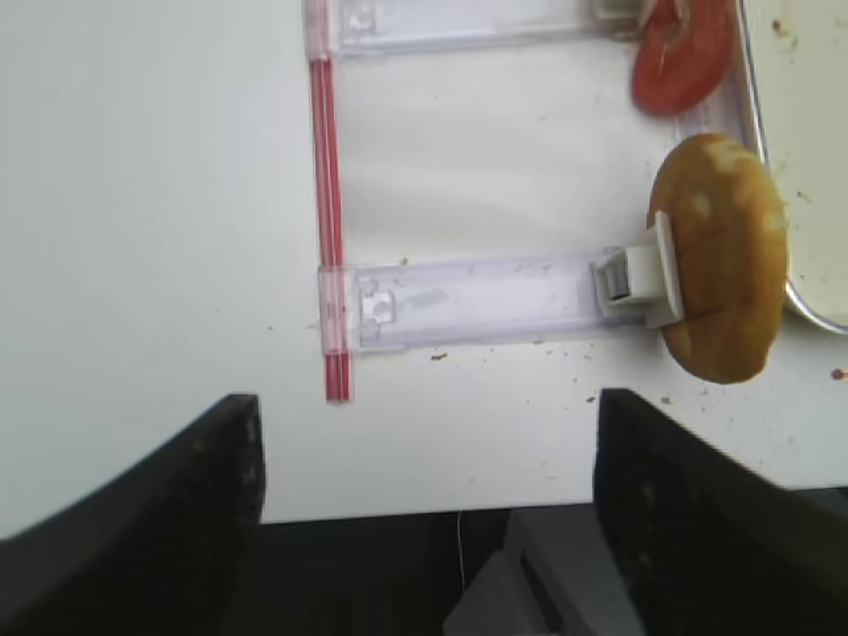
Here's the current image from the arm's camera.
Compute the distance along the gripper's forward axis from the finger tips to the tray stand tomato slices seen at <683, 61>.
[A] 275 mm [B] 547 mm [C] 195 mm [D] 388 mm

[C]

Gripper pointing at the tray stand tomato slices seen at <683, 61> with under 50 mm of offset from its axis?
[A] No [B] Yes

[A]

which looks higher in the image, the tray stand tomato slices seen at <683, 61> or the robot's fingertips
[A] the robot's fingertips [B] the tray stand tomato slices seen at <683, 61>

[B]

